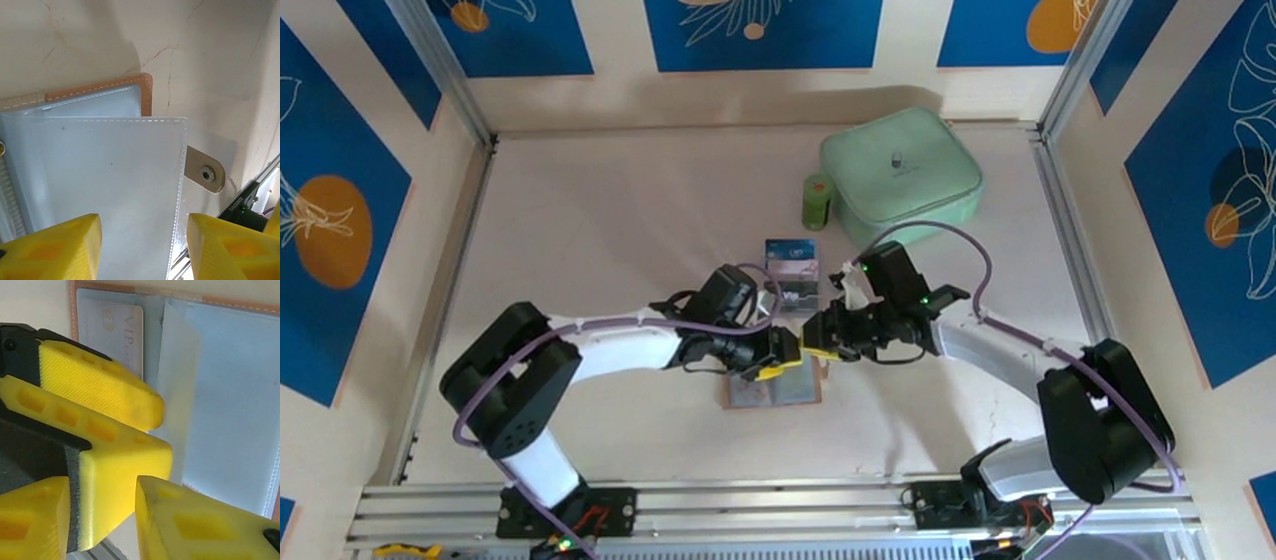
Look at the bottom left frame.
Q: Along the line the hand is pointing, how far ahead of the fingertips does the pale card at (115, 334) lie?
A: 0.111 meters.
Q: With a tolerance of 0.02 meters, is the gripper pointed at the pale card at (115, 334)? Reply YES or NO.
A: YES
